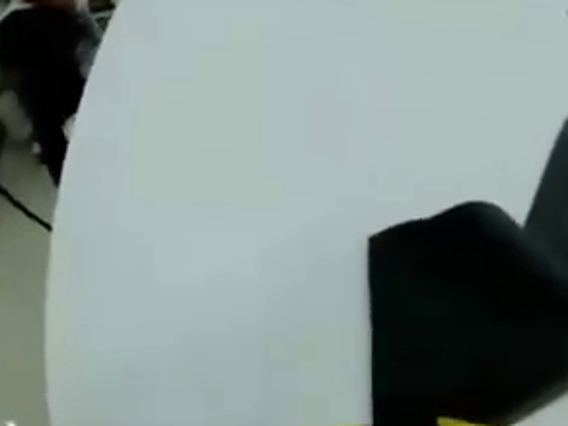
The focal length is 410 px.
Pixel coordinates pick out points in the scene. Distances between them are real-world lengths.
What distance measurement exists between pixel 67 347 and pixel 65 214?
0.289 ft

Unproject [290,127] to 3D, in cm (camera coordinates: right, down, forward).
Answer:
(0.3, -4.9, 23.5)

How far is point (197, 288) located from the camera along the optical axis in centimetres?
17.3

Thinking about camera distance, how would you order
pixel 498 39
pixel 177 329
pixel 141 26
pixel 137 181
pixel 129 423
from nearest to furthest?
pixel 129 423
pixel 177 329
pixel 137 181
pixel 498 39
pixel 141 26

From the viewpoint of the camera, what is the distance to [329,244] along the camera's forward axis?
6.90 inches

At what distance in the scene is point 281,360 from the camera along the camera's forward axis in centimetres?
14.4

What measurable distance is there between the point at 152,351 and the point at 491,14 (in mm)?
384

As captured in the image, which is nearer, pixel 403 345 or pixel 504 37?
pixel 403 345

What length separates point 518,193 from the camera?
17.5cm

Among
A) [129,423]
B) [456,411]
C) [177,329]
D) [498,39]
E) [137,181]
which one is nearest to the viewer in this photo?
[456,411]

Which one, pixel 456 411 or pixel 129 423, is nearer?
pixel 456 411

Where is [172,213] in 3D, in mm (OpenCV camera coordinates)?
(-57, -1, 206)

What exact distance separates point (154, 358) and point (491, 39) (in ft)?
1.064

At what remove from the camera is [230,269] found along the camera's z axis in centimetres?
17.6

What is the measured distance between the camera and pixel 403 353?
5.11 inches

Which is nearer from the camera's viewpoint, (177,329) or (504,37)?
(177,329)

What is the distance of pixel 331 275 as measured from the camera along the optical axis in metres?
0.165

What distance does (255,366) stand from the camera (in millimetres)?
144

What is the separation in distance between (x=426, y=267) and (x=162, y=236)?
0.124 metres

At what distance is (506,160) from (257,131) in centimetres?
14.0

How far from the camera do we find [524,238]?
14.0cm

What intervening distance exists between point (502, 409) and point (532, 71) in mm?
247

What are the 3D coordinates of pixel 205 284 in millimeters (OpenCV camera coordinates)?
(-34, 30, 173)
